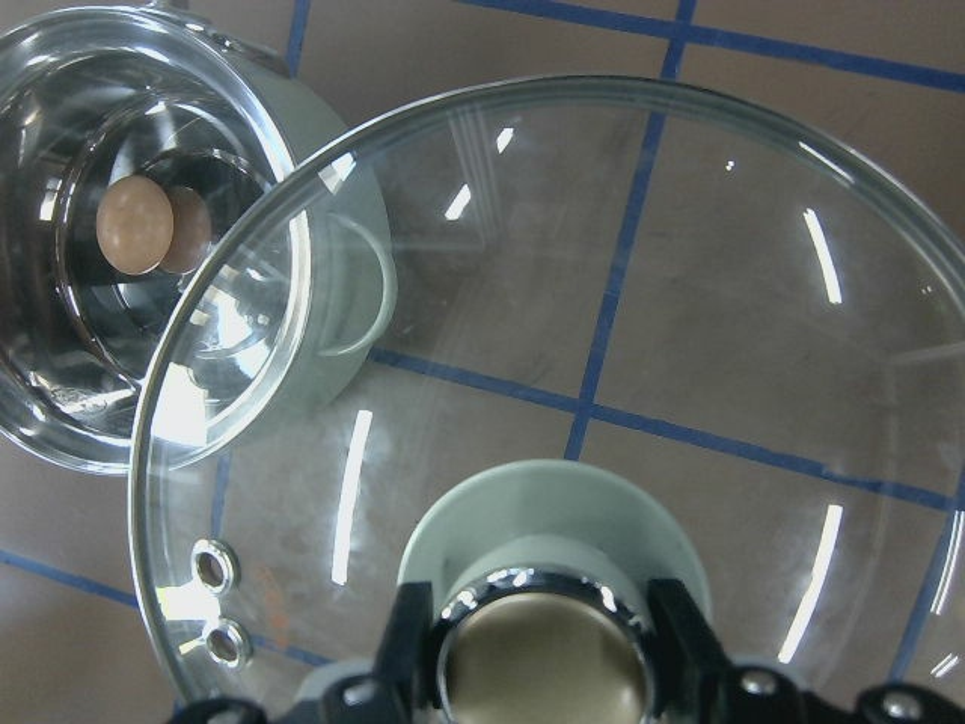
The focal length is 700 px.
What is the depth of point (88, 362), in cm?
43.8
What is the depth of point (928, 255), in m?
0.171
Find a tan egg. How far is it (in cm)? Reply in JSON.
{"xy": [136, 217], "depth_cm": 39.6}
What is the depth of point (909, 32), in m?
0.393
